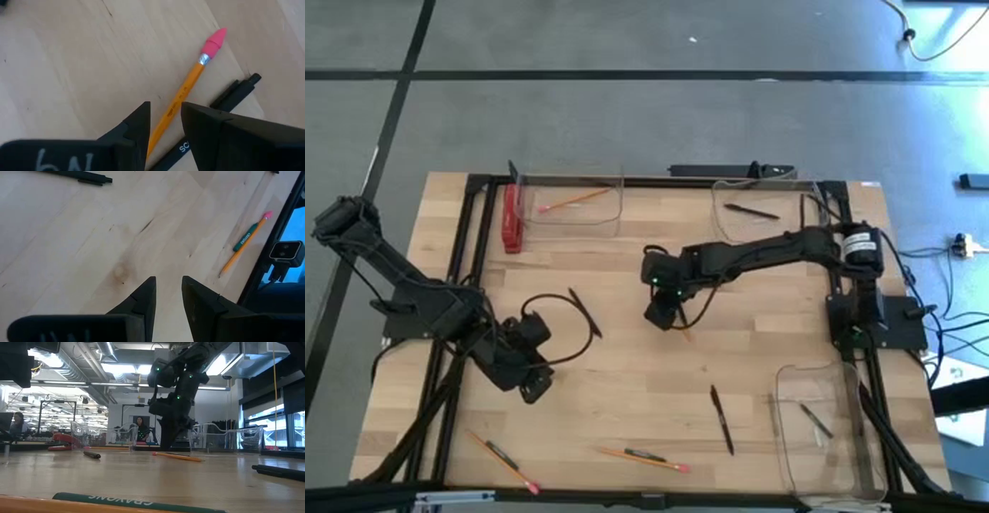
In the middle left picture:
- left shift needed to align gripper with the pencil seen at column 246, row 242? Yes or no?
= No
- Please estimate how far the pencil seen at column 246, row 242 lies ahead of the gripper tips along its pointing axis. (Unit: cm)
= 19.8
